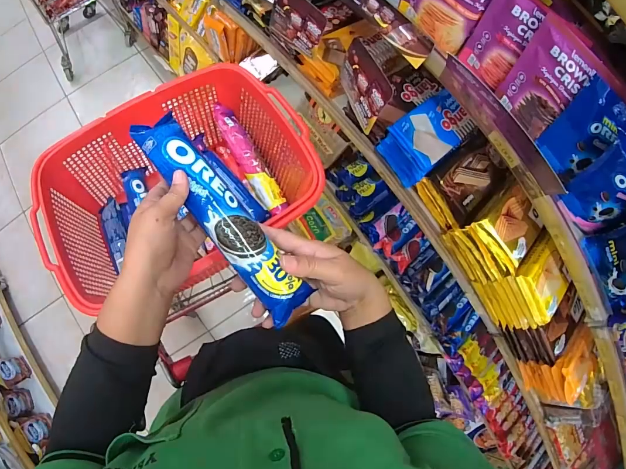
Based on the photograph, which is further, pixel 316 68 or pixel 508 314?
pixel 316 68

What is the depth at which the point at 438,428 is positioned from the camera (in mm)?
304

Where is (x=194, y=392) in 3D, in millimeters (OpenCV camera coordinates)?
(-134, 192, 386)

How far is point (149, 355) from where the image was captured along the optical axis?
27.3 cm

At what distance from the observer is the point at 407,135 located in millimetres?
511

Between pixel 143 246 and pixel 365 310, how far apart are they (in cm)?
22.1

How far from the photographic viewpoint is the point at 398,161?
1.831ft

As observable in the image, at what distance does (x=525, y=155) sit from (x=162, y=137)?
15.26 inches

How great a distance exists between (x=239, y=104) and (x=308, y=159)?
7.58 inches

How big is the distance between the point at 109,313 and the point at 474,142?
22.49 inches

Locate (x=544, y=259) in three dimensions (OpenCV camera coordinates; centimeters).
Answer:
(34.2, 4.0, 44.5)

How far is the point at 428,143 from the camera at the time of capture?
513 millimetres

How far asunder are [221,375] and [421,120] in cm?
45.5

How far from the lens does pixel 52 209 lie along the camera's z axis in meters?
0.419

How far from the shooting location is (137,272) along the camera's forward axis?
25.1 cm

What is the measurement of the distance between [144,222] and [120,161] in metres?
0.370

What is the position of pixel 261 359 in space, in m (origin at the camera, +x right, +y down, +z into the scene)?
(-0.056, 0.147, 0.402)

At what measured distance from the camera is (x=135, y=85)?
1.179 meters

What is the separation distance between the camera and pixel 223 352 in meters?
0.408
